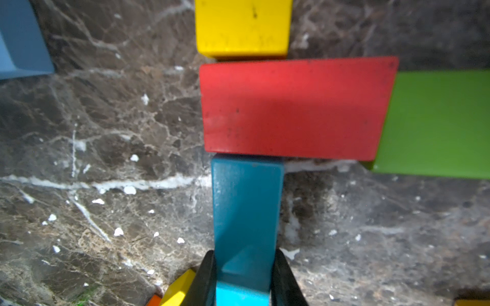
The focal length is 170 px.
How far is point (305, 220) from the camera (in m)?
0.09
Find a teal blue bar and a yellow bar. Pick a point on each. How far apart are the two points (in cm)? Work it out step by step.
Teal blue bar: pixel (246, 207), depth ≈ 6.8 cm
Yellow bar: pixel (243, 26), depth ≈ 5.1 cm
Offset in the image plane ≈ 5.5 cm
Depth offset = 6.8 - 5.1 = 1.7 cm
Distance = sqrt(offset in the image plane^2 + depth offset^2) = sqrt(5.5^2 + 1.7^2) = 5.8 cm
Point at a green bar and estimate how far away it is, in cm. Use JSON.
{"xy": [434, 124], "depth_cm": 5.1}
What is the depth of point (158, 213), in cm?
10.4
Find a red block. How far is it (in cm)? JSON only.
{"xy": [294, 109], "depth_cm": 5.4}
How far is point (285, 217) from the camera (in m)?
0.09
